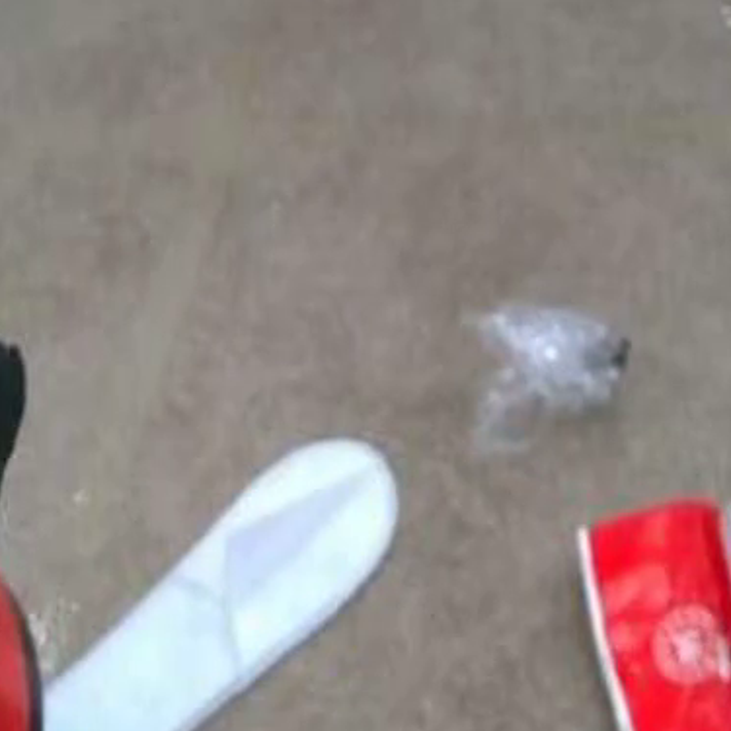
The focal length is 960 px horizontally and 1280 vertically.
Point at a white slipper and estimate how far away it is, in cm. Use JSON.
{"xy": [230, 616], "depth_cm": 61.8}
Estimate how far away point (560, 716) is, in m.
0.560
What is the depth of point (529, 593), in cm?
61.4
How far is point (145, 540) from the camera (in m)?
0.672
